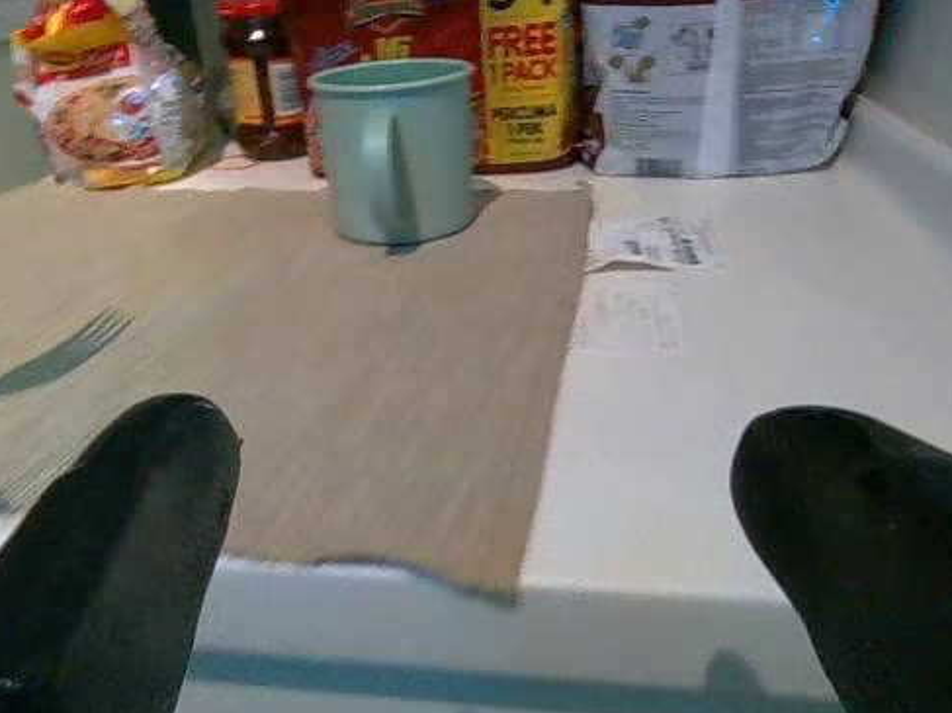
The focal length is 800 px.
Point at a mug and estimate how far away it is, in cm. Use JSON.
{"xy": [393, 145], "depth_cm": 37.9}
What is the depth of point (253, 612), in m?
0.212
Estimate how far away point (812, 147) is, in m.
0.457
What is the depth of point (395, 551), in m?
0.208
